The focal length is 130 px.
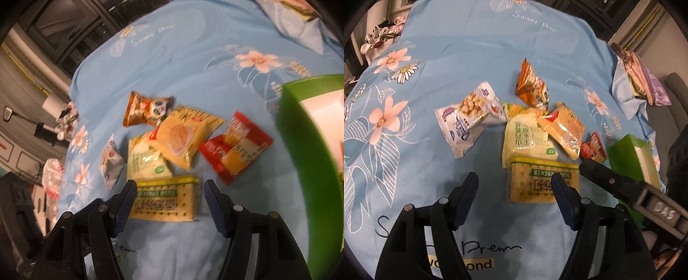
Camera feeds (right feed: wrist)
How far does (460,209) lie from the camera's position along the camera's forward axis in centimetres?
7.1

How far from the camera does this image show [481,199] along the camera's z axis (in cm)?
13.0

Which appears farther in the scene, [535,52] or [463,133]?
[535,52]

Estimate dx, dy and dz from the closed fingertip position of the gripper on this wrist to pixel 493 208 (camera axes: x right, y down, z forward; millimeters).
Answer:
(-25, 39, -2)

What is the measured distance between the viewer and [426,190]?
11.1 centimetres

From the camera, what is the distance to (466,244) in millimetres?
98

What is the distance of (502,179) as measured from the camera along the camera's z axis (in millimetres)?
149

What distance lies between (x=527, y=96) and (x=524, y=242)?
216mm

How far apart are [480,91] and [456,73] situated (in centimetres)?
9.3

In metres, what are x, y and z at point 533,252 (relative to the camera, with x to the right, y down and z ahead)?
(0.019, 0.129, 0.112)

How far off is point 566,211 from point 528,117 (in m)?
0.137

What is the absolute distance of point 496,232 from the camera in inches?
4.54

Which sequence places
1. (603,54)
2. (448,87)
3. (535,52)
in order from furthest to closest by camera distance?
1. (603,54)
2. (535,52)
3. (448,87)

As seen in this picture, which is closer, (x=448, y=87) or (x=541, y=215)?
(x=541, y=215)

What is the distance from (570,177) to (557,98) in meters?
0.179

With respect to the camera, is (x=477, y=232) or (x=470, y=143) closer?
(x=477, y=232)

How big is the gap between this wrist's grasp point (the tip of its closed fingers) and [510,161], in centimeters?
2.7

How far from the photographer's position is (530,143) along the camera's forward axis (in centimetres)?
16.8

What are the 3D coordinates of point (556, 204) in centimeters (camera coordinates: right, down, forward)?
(5.4, 8.4, 15.4)

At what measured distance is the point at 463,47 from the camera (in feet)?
0.820

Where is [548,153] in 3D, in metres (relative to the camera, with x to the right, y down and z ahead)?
(0.042, 0.017, 0.173)

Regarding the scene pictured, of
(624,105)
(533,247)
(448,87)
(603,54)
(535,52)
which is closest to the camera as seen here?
(533,247)

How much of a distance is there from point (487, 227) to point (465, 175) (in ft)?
0.206

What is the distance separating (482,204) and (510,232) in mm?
44

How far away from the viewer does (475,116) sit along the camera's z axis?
0.141 metres

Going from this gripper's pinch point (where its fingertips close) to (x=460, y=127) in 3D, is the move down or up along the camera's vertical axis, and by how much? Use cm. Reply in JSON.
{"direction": "up", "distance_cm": 5.0}

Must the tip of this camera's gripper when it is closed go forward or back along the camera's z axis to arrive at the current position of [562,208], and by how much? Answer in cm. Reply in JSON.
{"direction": "back", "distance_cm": 4.9}
